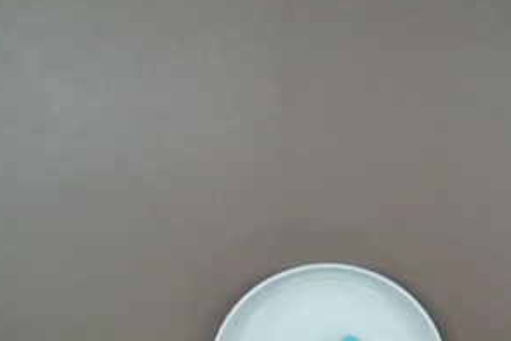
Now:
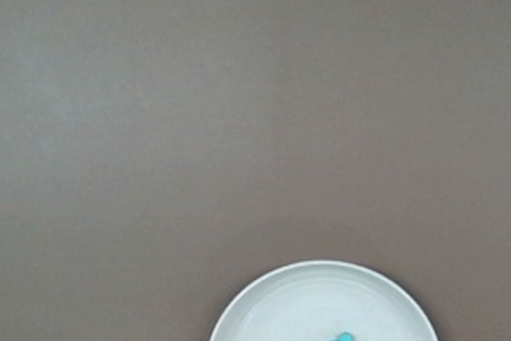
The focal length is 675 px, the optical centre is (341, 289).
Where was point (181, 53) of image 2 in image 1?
[188, 53]
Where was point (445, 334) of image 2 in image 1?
[449, 338]
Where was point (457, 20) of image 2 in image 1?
[466, 25]
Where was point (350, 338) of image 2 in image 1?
out of view
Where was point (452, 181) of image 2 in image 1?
[458, 186]
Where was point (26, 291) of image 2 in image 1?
[26, 292]
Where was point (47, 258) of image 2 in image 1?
[48, 258]
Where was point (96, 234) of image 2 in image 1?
[98, 234]
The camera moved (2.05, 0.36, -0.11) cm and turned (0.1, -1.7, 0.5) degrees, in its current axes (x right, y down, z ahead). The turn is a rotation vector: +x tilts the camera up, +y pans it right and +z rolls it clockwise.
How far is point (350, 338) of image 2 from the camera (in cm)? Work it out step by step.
Same point in image 1: out of view, so can't triangulate
Estimated depth ≈ 56.9 cm
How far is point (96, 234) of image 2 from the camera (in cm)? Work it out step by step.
Same point in image 1: (98, 234)
Lens distortion: small
Without the rotation = (98, 234) rotated by (-0.1, 1.7, -0.5) degrees = (120, 238)
Parallax in x = 120 − 96 = 24 px
Pixels from centre = 120 − 341 = -221 px
Depth = (focal length × move right − pixels from centre × move ahead) ÷ parallax = (675 × 2.05 − (-221) × (-0.11)) ÷ 24 = (1383.75 − 24.31) ÷ 24 = 1359.44 ÷ 24 = 56.6 cm
